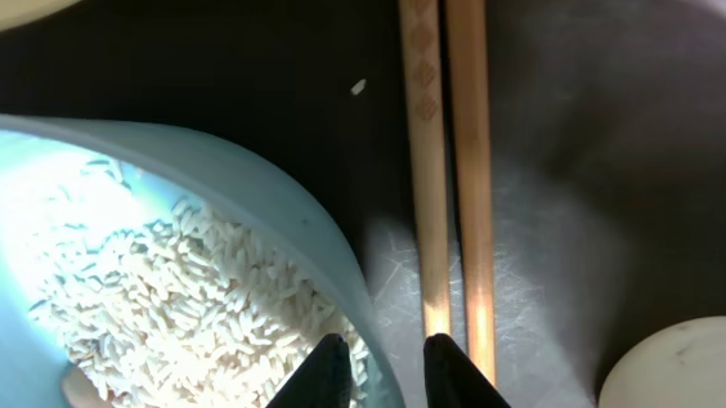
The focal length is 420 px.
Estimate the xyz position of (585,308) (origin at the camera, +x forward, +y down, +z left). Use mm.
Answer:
(113, 29, -62)

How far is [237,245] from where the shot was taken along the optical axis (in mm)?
108

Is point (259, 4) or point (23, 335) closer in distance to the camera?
point (259, 4)

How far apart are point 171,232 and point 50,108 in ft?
0.130

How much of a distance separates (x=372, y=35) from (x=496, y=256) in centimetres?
6.3

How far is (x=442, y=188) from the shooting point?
9.6 centimetres

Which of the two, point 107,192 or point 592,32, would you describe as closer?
point 592,32

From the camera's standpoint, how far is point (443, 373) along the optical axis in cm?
7.2

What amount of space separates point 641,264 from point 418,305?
0.198 ft

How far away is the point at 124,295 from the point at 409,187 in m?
0.082

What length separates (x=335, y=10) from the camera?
88mm

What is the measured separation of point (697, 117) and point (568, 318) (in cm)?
6.0

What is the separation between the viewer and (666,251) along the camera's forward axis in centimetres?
10.5

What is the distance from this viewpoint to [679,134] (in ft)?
0.306

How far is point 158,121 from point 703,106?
12.5 cm

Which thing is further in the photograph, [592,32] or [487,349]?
[487,349]

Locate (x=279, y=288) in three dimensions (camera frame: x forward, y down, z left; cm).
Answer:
(10.9, 2.2, 2.1)

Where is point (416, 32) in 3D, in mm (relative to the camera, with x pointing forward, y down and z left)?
(87, -36, -11)

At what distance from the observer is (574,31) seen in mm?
87

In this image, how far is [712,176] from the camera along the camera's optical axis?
0.097 meters

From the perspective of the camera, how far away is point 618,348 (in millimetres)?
118
